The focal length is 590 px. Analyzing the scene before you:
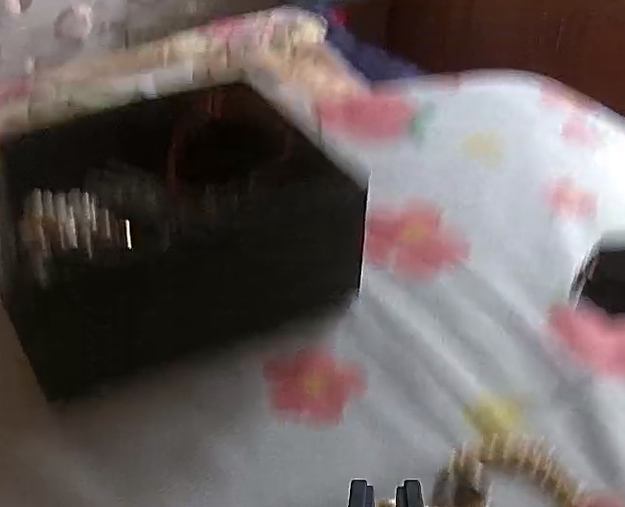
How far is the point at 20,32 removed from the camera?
171.6 cm

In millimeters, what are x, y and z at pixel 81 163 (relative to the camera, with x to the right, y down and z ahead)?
(-113, -47, 272)

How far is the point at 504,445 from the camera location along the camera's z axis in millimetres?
184

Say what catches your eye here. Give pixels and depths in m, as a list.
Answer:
- wooden dresser (578, 17): 1.312 m
- flowered bedspread (194, 467): 0.177 m

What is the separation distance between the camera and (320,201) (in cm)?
19.8

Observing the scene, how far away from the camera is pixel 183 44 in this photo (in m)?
1.286

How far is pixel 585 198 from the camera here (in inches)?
12.46

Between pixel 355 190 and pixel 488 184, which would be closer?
pixel 355 190

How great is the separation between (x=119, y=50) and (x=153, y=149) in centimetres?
191.7

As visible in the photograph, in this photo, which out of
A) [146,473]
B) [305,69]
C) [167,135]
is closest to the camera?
[146,473]

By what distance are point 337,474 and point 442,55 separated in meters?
1.772

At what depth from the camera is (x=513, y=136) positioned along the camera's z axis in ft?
1.226

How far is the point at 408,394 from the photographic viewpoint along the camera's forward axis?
20.2 cm

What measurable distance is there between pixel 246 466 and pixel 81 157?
174mm

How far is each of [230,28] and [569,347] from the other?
128.9 centimetres

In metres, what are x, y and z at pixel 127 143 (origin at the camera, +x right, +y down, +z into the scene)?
(-0.092, -0.056, 0.279)

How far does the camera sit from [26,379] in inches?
8.07

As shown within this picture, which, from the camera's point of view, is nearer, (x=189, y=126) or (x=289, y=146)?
(x=289, y=146)
